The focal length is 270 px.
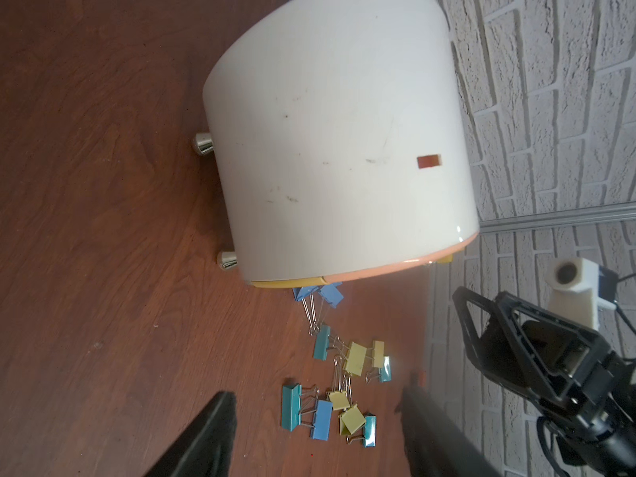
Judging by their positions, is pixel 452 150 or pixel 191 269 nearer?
pixel 452 150

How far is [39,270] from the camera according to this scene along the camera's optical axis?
204 mm

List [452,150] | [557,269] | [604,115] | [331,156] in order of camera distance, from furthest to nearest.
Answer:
[604,115] → [557,269] → [452,150] → [331,156]

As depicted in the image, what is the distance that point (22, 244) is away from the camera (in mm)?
199

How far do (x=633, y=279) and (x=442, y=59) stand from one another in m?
0.841

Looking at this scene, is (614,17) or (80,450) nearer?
(80,450)

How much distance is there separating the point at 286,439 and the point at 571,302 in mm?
375

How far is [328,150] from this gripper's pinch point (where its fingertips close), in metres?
0.130

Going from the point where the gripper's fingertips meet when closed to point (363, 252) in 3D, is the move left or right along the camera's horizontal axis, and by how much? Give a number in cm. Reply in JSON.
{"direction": "right", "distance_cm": 2.8}

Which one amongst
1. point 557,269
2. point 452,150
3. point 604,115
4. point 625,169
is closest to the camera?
point 452,150

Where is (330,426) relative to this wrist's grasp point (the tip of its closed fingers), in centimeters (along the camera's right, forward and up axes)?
(1.9, 34.9, -24.3)

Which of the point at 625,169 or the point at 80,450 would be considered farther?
the point at 625,169

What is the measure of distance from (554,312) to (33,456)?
0.456 metres

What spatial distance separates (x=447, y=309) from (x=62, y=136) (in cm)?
92.6

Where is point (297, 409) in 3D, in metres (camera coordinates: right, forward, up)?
(-0.028, 0.376, -0.227)

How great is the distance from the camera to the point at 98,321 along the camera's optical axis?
0.228 meters

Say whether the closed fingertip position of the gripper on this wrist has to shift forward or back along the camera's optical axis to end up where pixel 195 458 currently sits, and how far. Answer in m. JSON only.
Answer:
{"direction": "back", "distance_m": 0.031}

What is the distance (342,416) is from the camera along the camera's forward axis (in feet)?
1.507

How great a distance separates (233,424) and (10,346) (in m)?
0.210

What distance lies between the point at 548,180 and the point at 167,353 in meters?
0.883

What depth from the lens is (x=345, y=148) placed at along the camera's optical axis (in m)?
0.170

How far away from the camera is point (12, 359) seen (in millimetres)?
190

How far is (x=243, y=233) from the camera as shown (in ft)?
0.720

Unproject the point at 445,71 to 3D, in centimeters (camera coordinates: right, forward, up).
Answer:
(9.4, 19.7, 11.4)

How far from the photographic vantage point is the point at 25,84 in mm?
208

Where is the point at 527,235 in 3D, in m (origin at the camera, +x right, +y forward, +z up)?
(0.634, 0.796, 0.008)

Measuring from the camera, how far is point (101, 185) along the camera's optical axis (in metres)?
0.238
